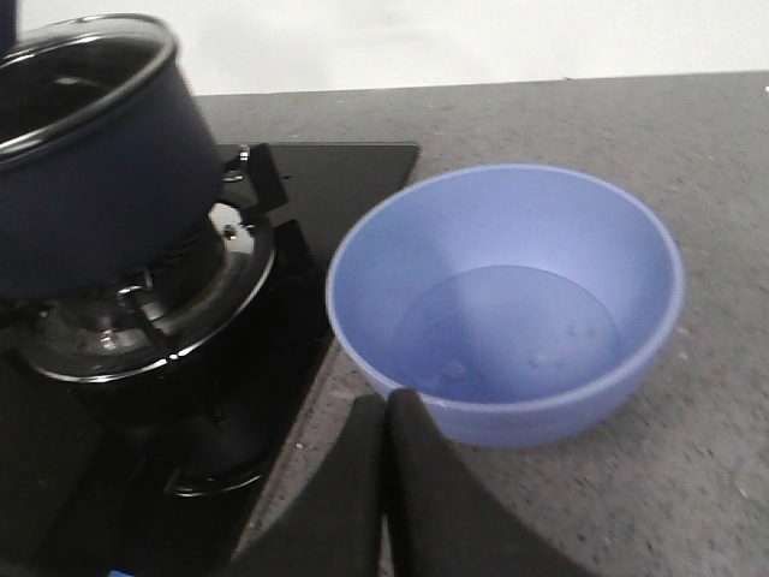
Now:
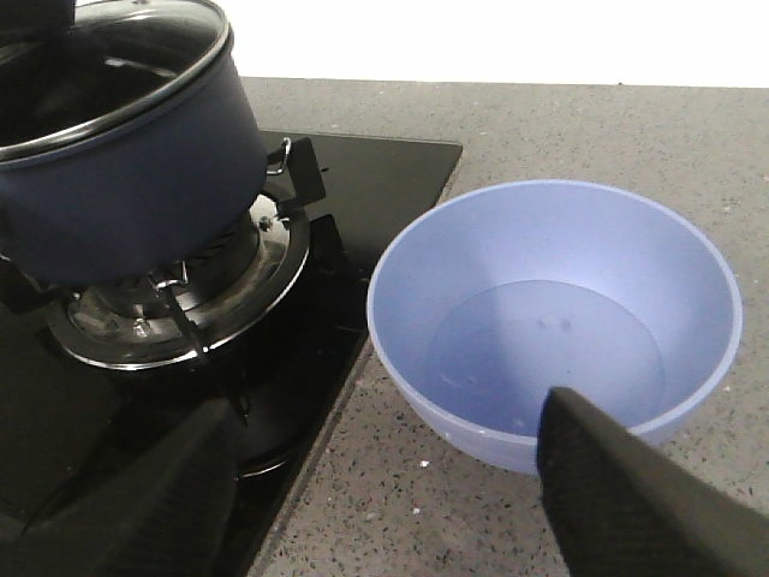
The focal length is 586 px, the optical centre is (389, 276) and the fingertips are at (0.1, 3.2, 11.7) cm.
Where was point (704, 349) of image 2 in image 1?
[650, 313]
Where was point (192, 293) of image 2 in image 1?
[158, 303]
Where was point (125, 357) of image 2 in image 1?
[94, 369]
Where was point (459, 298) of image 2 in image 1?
[421, 288]
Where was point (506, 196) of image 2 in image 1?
[456, 183]
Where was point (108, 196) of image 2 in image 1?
[63, 204]
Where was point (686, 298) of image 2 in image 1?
[634, 270]
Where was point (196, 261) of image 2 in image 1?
[160, 270]
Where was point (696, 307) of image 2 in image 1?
[643, 277]
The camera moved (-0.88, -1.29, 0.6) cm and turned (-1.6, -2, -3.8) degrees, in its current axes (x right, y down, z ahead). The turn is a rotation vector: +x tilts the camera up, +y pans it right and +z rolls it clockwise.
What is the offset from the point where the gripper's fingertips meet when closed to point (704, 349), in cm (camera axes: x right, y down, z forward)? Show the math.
Same point in image 1: (650, 313)
Lens distortion: small
Corrected for the turn = (650, 313) rotated by (1.6, 2, 3.8) degrees = (672, 315)
Disparity in y = 315 − 349 = -34 px
Pixels from centre = 315 − 276 = 39 px
Depth = (focal length × move down − pixels from centre × move ahead) ÷ disparity = (586 × (-1.29) − 39 × 0.6) ÷ (-34) = (-755.94 − 23.4) ÷ (-34) = -779.34 ÷ (-34) = 22.9 cm
Right of the camera = (x − centre x) × depth ÷ focal length = (704 − 389) × 22.9 ÷ 586 = 12.3 cm
Down from the camera = (y − centre y) × depth ÷ focal length = (349 − 276) × 22.9 ÷ 586 = 2.9 cm
Offset = (right, down, depth) − fingertips = (12.3, 2.9, 22.9) − (0.1, 3.2, 11.7) = (12.2, -0.3, 11.2) cm
Between the fingers? no
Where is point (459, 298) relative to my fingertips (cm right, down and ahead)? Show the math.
Same point in image 1: (421, 288)
Lens distortion: small
Corrected for the turn = (421, 288) rotated by (1.6, 2, 3.8) degrees = (441, 274)
Disparity in y = 274 − 298 = -24 px
Pixels from centre = 274 − 276 = -2 px
Depth = (focal length × move down − pixels from centre × move ahead) ÷ disparity = (586 × (-1.29) − (-2) × 0.6) ÷ (-24) = (-755.94 − (-1.2)) ÷ (-24) = -754.74 ÷ (-24) = 31.4 cm
Right of the camera = (x − centre x) × depth ÷ focal length = (459 − 389) × 31.4 ÷ 586 = 3.8 cm
Down from the camera = (y − centre y) × depth ÷ focal length = (298 − 276) × 31.4 ÷ 586 = 1.2 cm
Offset = (right, down, depth) − fingertips = (3.8, 1.2, 31.4) − (0.1, 3.2, 11.7) = (3.7, -2.0, 19.7) cm
Between the fingers? no
